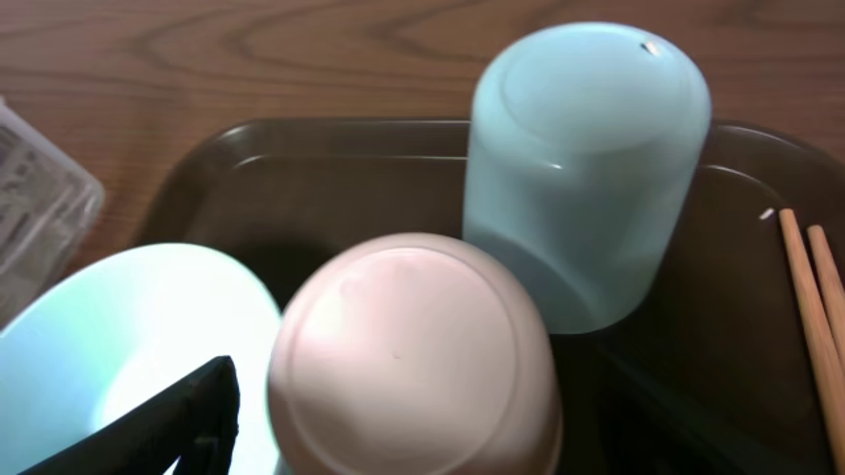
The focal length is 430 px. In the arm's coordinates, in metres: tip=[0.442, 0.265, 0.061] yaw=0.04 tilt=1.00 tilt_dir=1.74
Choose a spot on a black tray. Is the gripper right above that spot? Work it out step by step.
Black tray: at (688, 389)
Spot straight below the gripper: (417, 392)
Error right in the image ≈ 0.079 m
Error up in the image ≈ 0.012 m
Image right, in the arm's axes = (cos(yaw), sin(yaw)) = (cos(0.04), sin(0.04)) = (0.999, 0.040)
Image up, in the arm's axes = (-sin(yaw), cos(yaw)) = (-0.040, 0.999)
Move = error right × image right + error up × image up = 0.079 × (0.999, 0.040) + 0.012 × (-0.040, 0.999) = (0.078, 0.015) m
New position = tip + move = (0.442, 0.265) + (0.078, 0.015) = (0.520, 0.280) m
Length of the move = √(0.078² + 0.015²) = 0.079 m
Lined up (within 0.02 m)? 0.079 ≥ 0.02, so no
